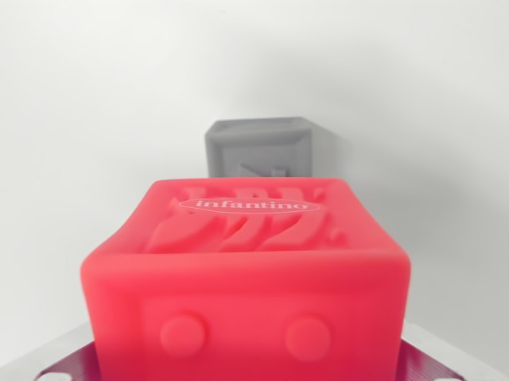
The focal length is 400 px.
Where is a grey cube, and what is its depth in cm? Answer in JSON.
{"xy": [271, 147], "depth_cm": 20.3}
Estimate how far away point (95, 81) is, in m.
0.243
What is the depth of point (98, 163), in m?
0.257
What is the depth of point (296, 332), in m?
0.073
